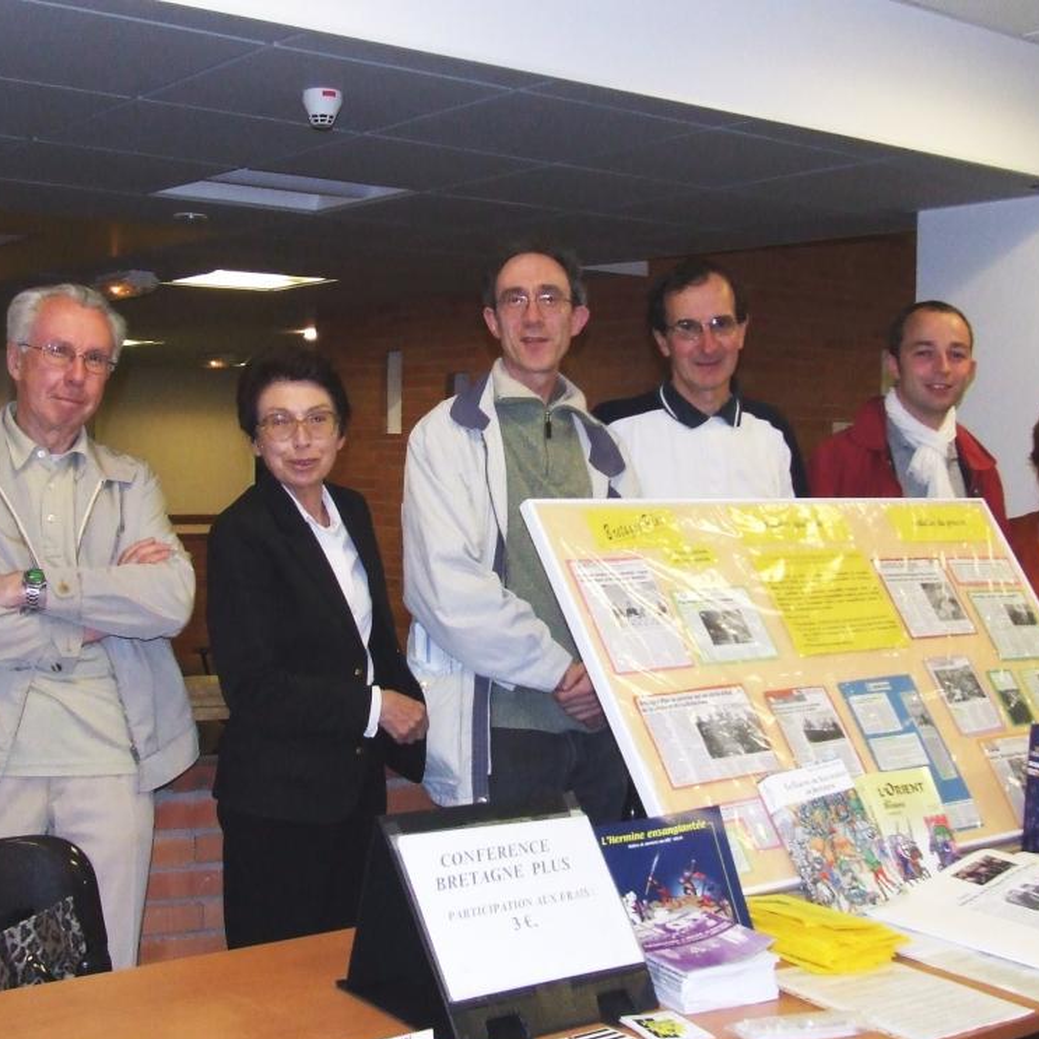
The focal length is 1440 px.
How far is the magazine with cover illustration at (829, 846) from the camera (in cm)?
235.2
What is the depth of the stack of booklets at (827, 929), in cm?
212.5
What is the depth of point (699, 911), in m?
2.053
